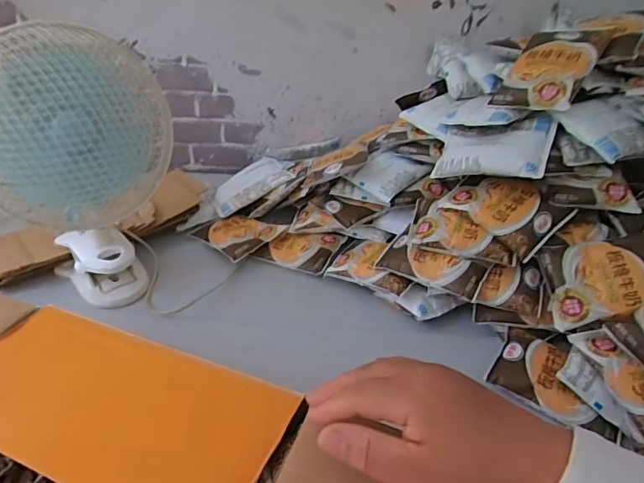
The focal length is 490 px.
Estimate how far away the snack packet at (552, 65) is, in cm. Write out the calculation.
Edge pixels: (489, 103), (613, 30)
True size ≈ 17.2 cm
Size in pixels = √((613 − 489)² + (103 − 30)²) = 144 px
Depth = focal length × true size / size in pixels = 490 × 17.2 / 144 = 58.5 cm
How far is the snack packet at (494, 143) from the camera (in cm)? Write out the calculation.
Edge pixels: (443, 146), (552, 147)
True size ≈ 13.3 cm
Size in pixels = √((552 − 443)² + (147 − 146)²) = 109 px
Depth = focal length × true size / size in pixels = 490 × 13.3 / 109 = 59.8 cm
